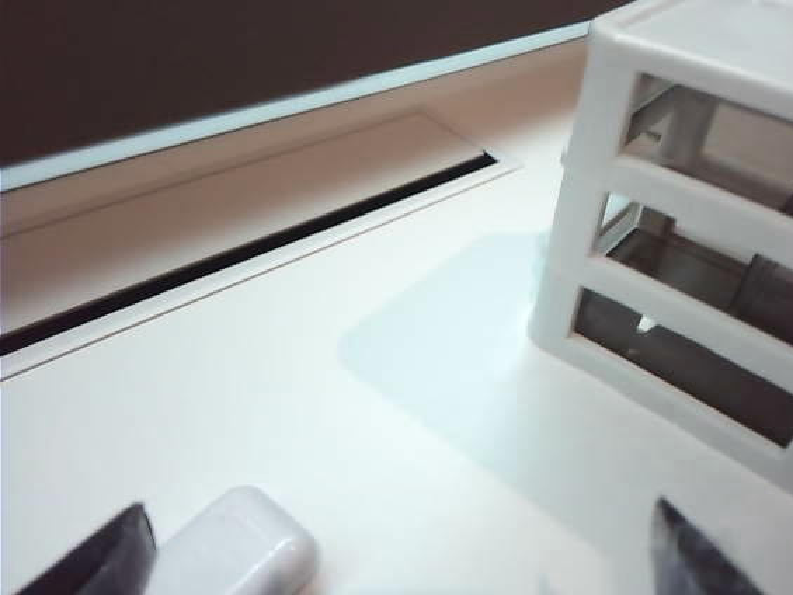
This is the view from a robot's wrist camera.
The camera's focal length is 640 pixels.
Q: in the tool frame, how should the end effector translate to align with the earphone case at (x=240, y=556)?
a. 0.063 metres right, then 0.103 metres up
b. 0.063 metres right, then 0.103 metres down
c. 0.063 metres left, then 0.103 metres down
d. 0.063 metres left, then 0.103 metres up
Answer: c.
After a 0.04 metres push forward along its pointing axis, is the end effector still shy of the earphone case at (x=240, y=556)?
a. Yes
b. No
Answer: a.
